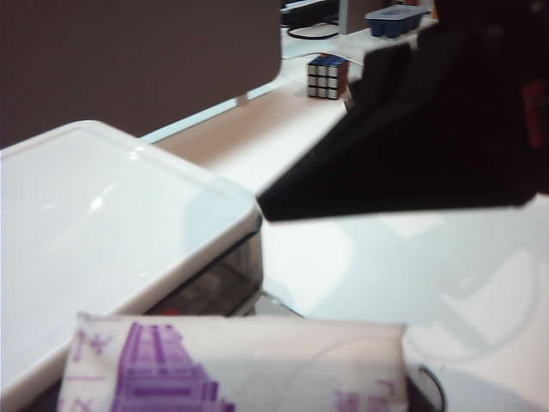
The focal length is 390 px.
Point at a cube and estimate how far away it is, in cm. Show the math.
Position in the image: (327, 70)
Endpoints: (325, 98), (328, 54)
Span in the image = √((328 - 325)² + (98 - 54)²) = 44 px
True span ≈ 7.8 cm
Depth = focal length × true span / span in the image = 390 × 7.8 / 44 = 69.1 cm
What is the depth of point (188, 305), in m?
0.18
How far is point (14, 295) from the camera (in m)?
0.14
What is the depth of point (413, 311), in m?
0.32
